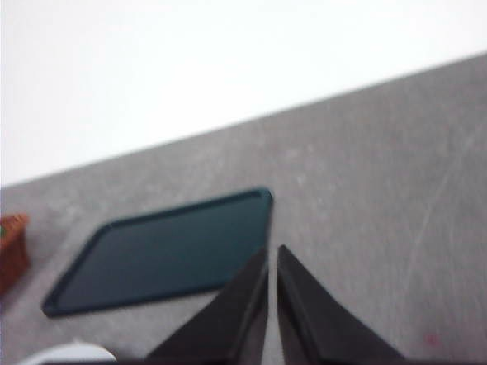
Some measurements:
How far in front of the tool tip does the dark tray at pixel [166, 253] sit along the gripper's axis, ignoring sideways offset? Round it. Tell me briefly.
Close to 27 cm.
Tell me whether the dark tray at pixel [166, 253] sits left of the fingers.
yep
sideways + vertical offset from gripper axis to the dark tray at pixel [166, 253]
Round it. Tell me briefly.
It's 12 cm to the left and 18 cm down.
